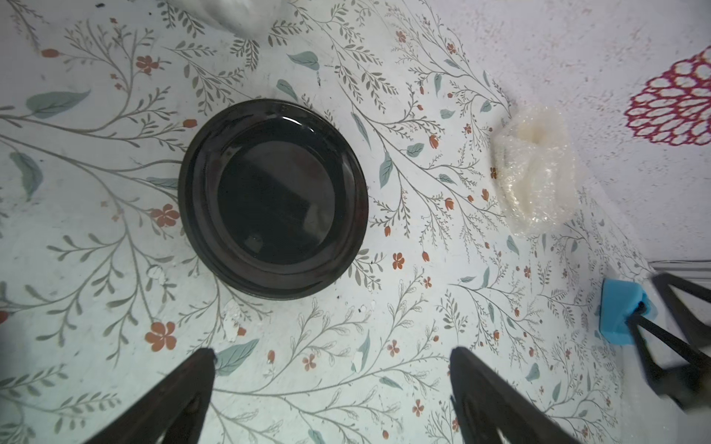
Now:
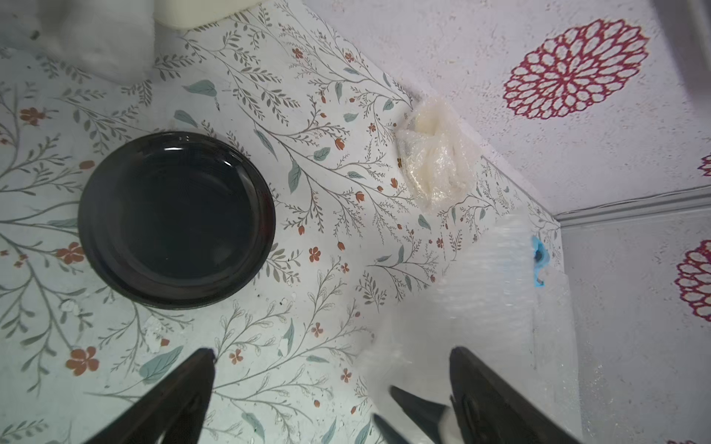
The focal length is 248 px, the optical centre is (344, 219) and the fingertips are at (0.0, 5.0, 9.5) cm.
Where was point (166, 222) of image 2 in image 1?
[261, 198]
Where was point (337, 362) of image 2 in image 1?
[410, 390]
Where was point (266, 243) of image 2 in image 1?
[356, 239]
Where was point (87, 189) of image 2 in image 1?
[190, 148]
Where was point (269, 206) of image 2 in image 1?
[364, 198]
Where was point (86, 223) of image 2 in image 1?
[186, 184]
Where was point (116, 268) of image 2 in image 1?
[208, 238]
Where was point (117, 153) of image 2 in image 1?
[223, 115]
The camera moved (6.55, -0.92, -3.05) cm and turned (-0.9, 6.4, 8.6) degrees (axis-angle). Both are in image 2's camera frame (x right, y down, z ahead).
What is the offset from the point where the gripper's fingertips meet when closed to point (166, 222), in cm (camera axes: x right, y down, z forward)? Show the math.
Same point in image 1: (261, 198)
Lens distortion: small
With the camera's turn undone = (261, 198) rotated by (0.9, -6.4, -8.6) degrees = (226, 208)
Disparity in x = 226 − 166 = 60 px
Pixels from centre = 226 − 344 = -118 px
Depth = (focal length × move right − pixels from centre × move ahead) ÷ disparity = (248 × 6.55 − (-118) × (-3.05)) ÷ 60 = (1624.4 − 359.9) ÷ 60 = 1264.5 ÷ 60 = 21.1 cm
Right of the camera = (x − centre x) × depth ÷ focal length = (166 − 344) × 21.1 ÷ 248 = -15.1 cm
Down from the camera = (y − centre y) × depth ÷ focal length = (222 − 219) × 21.1 ÷ 248 = 0.3 cm
Offset = (right, down, depth) − fingertips = (-15.1, 0.3, 21.1) − (0.0, 5.0, 9.5) = (-15.1, -4.7, 11.6) cm
Is that point where the fingertips would close? no
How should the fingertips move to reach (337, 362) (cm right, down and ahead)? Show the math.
Same point in image 1: (410, 390)
Lens distortion: small
With the camera's turn undone = (410, 390) rotated by (0.9, -6.4, -8.6) degrees = (404, 370)
Disparity in x = 404 − 337 = 67 px
Pixels from centre = 404 − 344 = 60 px
Depth = (focal length × move right − pixels from centre × move ahead) ÷ disparity = (248 × 6.55 − 60 × (-3.05)) ÷ 67 = (1624.4 − (-183)) ÷ 67 = 1807.4 ÷ 67 = 27.0 cm
Right of the camera ≈ -0.7 cm
Down from the camera ≈ 14.6 cm
Offset = (right, down, depth) − fingertips = (-0.7, 14.6, 27.0) − (0.0, 5.0, 9.5) = (-0.7, 9.6, 17.5) cm
Is that point where the fingertips would close? no
